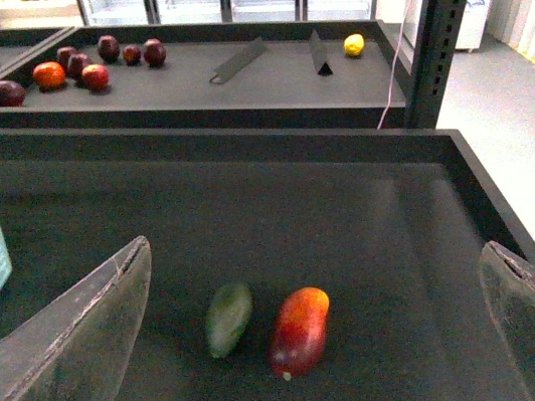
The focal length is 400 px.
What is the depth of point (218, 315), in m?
0.493
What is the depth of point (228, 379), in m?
0.464
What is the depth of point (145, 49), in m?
1.337
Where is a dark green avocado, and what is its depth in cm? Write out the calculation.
Position in the image: (228, 317)
Opposite edges: (213, 356), (241, 282)
Size in pixels = sqrt((241 - 213)**2 + (356 - 282)**2) = 79 px
True size ~ 9.6 cm
Depth = focal length * true size / size in pixels = 400 * 9.6 / 79 = 48.6 cm
